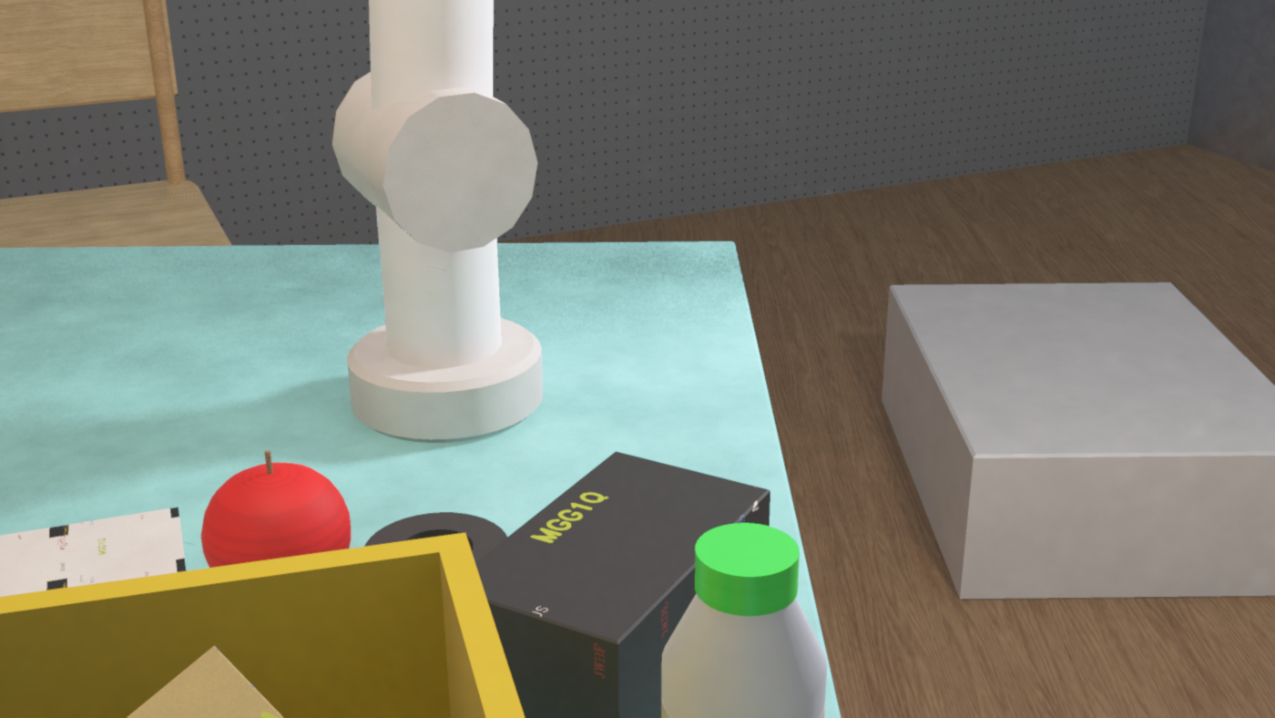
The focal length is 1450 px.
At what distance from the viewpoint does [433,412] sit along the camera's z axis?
2.462 feet

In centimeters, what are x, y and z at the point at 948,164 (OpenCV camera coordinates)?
(85.7, -53.6, 398.8)

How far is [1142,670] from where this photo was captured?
1890mm

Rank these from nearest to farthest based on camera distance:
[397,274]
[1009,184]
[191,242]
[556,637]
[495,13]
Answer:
[556,637] < [397,274] < [191,242] < [495,13] < [1009,184]

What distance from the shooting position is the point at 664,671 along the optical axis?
42.7 cm

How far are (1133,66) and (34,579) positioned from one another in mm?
3985

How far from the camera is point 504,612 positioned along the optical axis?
1.595 ft

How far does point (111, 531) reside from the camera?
678 mm

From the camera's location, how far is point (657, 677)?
1.633ft

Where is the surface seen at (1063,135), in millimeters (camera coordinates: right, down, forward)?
(1211, -636, 4116)

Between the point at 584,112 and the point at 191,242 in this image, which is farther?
the point at 584,112

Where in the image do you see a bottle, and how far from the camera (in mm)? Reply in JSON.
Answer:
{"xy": [744, 633], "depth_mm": 410}

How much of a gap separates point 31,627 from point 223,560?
0.192 meters

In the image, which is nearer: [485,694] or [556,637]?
[485,694]

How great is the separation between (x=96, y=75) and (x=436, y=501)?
70.87 inches

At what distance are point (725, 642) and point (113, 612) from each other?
17.3 centimetres

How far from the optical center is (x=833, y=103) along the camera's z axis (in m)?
3.767

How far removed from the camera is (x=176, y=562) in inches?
25.66
